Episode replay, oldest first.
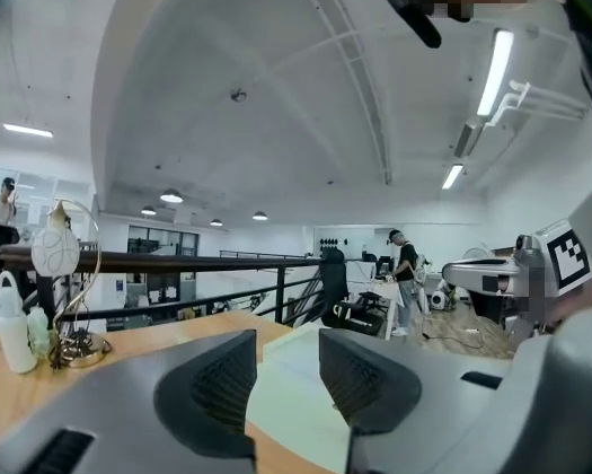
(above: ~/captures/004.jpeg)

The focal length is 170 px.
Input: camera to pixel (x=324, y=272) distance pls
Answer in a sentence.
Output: That's 5.6 feet.
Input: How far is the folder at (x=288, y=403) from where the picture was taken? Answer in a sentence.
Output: It's 0.8 feet away.
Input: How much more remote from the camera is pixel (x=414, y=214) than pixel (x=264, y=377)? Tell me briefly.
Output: 13.9 feet more distance.
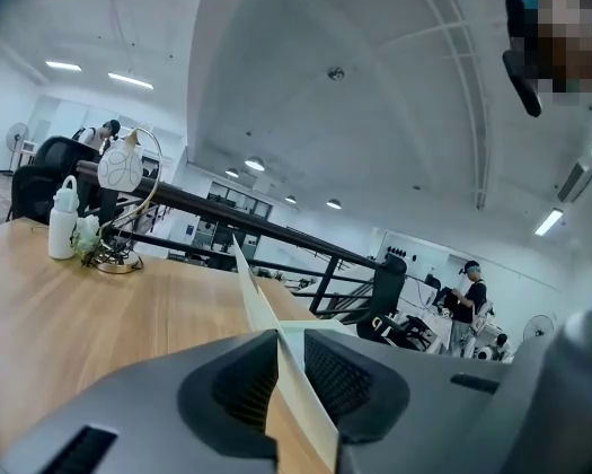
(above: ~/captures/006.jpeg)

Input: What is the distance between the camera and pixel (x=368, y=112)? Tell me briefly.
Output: Approximately 8.7 feet.
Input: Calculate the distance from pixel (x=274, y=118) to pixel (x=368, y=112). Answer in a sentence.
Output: It's about 7.3 feet.
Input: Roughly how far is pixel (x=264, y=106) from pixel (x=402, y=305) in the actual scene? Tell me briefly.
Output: Around 14.9 feet, point to point.
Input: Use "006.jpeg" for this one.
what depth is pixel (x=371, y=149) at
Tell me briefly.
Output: Depth: 12.2 feet.
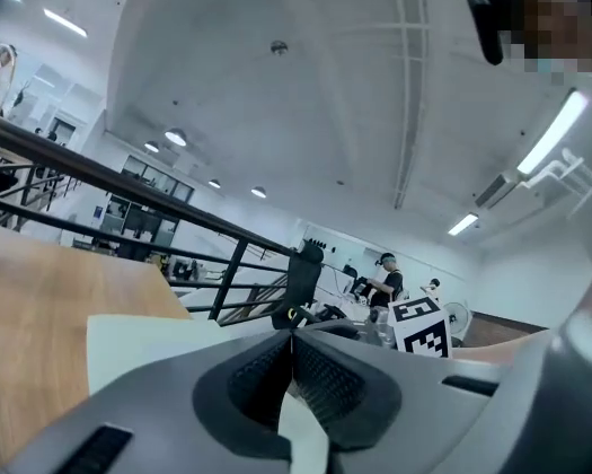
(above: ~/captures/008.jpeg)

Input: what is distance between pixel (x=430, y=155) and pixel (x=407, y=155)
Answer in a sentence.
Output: My estimate is 1.4 feet.
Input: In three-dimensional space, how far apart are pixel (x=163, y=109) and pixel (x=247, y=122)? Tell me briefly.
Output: 8.6 feet
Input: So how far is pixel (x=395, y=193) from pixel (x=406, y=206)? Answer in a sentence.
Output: The distance is about 1.8 feet.
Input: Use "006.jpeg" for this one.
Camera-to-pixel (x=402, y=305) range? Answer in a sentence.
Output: The camera is 5.1 feet from pixel (x=402, y=305).
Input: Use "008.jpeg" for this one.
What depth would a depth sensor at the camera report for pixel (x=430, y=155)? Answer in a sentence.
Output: It's 8.0 feet away.
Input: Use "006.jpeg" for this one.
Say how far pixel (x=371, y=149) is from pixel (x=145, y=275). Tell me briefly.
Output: About 15.1 feet, straight-line.
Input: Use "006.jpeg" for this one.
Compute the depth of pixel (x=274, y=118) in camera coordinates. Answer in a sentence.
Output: It's roughly 12.3 feet from the lens.
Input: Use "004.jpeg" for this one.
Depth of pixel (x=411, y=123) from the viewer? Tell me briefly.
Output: Maybe 8.1 feet.
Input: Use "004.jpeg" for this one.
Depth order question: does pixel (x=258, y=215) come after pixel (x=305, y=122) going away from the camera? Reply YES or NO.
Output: YES
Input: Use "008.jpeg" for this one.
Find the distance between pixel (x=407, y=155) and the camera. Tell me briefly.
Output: Close to 8.9 feet.
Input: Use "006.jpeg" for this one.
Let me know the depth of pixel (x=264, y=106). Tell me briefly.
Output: Around 11.1 feet.
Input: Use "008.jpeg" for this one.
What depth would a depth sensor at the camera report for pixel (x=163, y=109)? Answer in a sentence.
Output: The depth is 11.5 feet.
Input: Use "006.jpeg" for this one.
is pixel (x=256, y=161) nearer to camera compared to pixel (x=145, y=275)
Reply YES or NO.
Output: NO
